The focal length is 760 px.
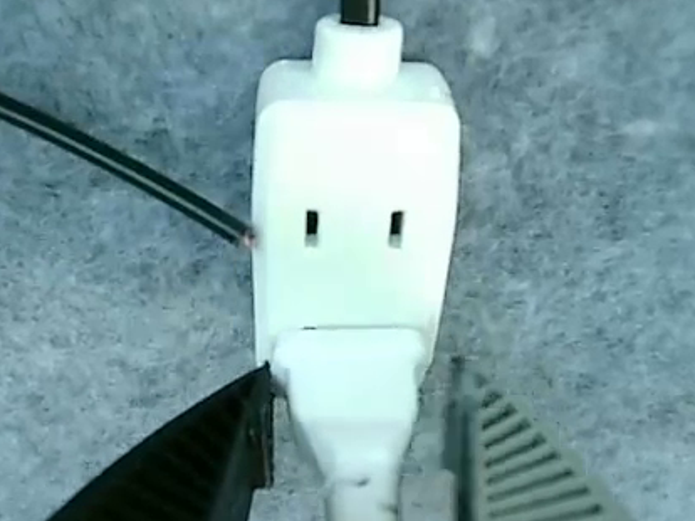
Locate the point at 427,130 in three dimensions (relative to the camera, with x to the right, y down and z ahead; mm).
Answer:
(11, -18, 109)

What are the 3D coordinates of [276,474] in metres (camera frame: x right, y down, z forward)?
(-0.017, 0.050, 0.174)

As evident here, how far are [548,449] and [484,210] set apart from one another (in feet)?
0.14

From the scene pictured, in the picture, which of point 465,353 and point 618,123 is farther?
point 465,353

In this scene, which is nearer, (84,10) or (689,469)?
(84,10)

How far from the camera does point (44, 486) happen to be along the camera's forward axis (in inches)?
6.93

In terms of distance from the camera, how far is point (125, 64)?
0.12 metres

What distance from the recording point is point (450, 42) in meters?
0.11

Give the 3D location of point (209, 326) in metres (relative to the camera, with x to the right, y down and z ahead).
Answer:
(-0.027, 0.013, 0.147)

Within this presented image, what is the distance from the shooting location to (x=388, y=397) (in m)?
0.12

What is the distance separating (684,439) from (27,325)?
0.457 feet

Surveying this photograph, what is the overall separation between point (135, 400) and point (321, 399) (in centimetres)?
5.8

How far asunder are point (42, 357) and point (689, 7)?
5.10 inches

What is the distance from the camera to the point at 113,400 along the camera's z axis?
15.9 centimetres

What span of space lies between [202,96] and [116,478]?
0.06 meters

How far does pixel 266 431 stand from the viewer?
125 millimetres

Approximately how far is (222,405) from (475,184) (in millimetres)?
55

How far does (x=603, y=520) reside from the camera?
0.09m

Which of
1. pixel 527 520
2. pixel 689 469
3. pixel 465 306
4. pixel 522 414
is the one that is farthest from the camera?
pixel 689 469

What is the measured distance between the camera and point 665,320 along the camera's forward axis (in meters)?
0.15

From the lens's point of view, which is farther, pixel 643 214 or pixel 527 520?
pixel 643 214

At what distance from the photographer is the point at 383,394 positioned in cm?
11.9

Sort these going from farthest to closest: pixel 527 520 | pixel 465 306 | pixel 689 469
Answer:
pixel 689 469
pixel 465 306
pixel 527 520
